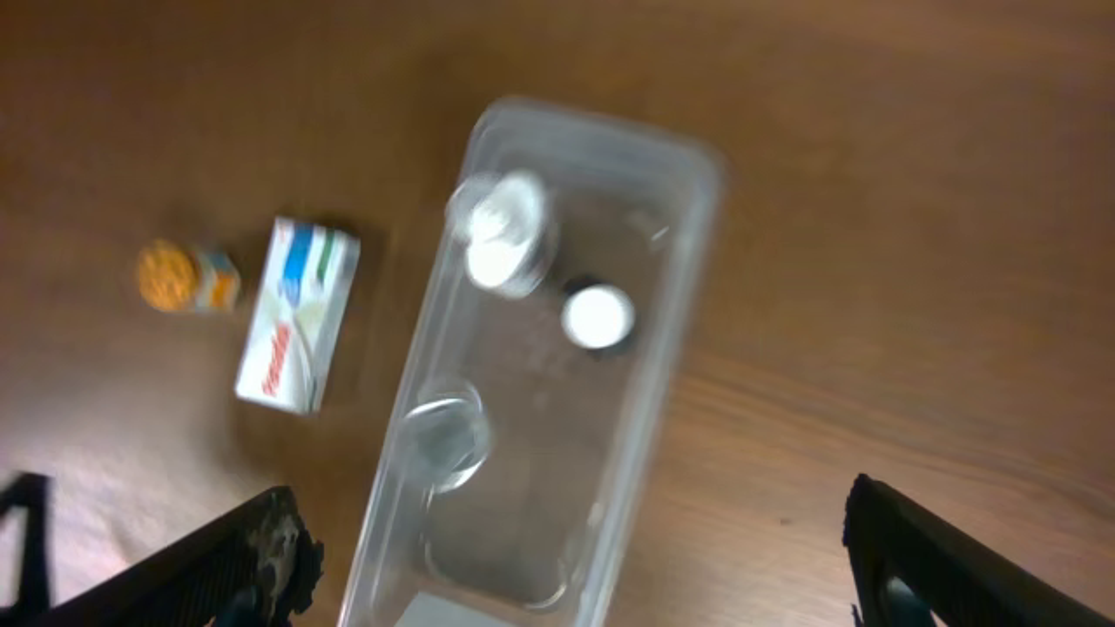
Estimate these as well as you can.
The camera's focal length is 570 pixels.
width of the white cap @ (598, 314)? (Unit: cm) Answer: approx. 3.5 cm
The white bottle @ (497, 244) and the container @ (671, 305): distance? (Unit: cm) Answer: approx. 14.9 cm
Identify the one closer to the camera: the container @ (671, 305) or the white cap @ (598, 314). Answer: the white cap
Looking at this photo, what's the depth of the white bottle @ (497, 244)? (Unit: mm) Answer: approx. 292 mm
